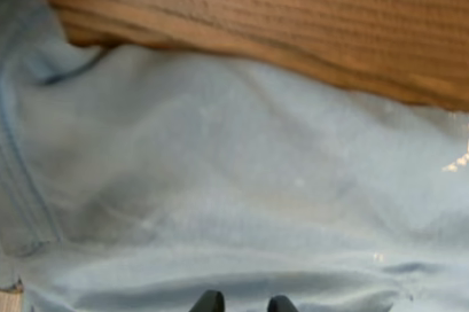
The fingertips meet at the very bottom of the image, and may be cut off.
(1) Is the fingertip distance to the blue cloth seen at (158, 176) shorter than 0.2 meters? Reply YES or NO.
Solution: YES
